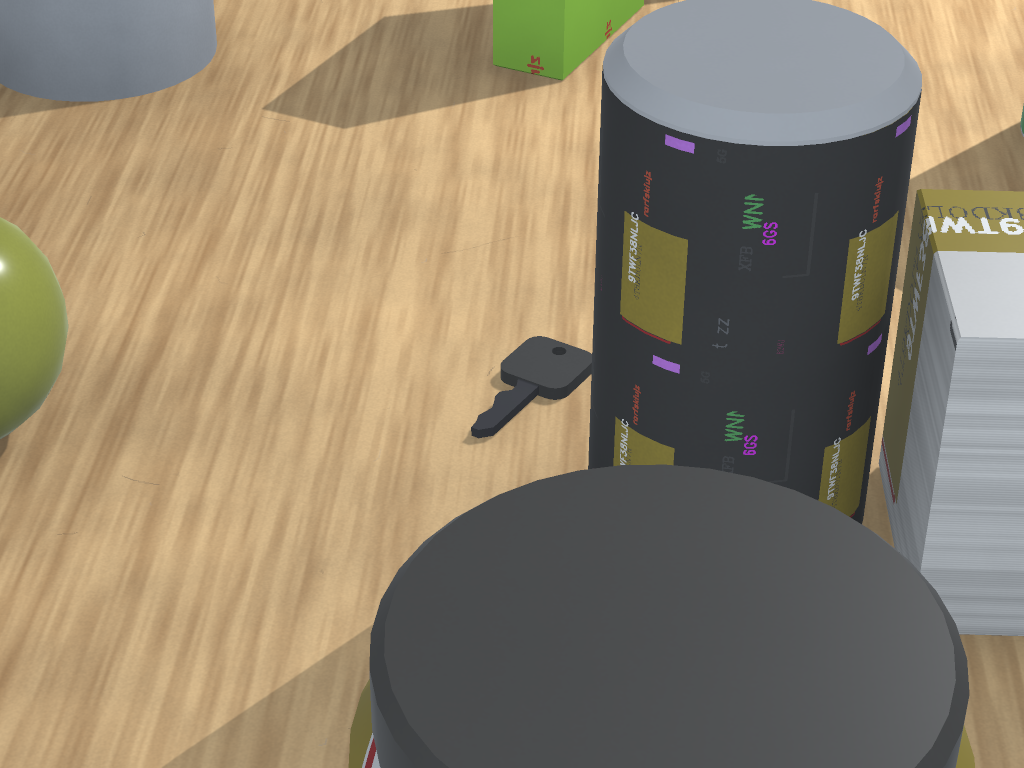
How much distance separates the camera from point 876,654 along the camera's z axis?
0.258 meters

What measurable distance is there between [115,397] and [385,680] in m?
0.279

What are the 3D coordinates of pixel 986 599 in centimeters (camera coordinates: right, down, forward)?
(10.5, 4.8, 43.6)

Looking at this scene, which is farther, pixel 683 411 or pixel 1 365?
pixel 1 365

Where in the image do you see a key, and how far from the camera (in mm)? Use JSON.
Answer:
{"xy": [533, 378], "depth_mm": 519}

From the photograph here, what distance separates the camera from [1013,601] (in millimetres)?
436

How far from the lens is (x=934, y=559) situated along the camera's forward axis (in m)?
0.430

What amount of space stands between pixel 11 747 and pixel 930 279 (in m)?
0.219

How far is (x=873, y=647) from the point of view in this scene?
0.851ft

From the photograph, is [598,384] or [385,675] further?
[598,384]

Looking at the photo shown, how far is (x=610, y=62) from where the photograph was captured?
41.0 centimetres

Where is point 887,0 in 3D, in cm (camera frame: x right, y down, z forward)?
(13.9, -14.2, 73.2)

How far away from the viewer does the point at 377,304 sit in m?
0.556

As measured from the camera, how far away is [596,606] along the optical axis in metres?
0.266

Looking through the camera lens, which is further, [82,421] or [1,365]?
[82,421]

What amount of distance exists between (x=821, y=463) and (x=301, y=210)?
0.223m

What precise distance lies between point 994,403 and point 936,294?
0.029 meters

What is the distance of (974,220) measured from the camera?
1.436 feet
